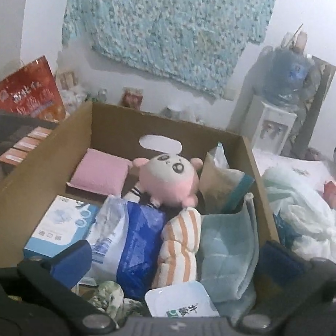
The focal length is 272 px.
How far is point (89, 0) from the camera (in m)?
1.453
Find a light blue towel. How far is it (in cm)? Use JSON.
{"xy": [229, 248], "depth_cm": 29.6}
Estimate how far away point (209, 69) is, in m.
1.771
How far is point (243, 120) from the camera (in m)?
1.980
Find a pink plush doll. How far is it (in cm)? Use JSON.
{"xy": [167, 179], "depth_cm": 40.5}
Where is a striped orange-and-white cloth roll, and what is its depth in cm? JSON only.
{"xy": [180, 248], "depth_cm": 31.4}
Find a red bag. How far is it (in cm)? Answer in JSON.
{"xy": [26, 92], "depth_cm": 123.8}
